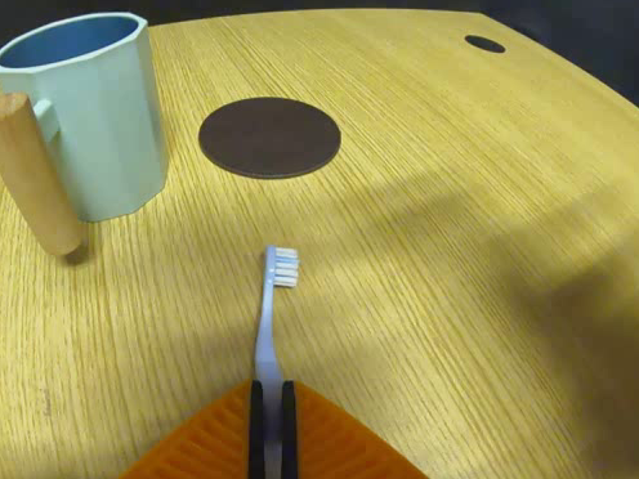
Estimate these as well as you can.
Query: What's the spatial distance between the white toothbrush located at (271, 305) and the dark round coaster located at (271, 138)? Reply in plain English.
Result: The distance is about 106 millimetres.
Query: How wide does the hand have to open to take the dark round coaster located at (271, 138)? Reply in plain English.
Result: Around 74 millimetres across.
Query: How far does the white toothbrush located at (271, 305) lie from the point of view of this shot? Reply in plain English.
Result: The white toothbrush located at (271, 305) sits about 141 millimetres away.
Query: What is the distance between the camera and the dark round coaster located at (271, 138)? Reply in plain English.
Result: The dark round coaster located at (271, 138) sits about 210 millimetres away.
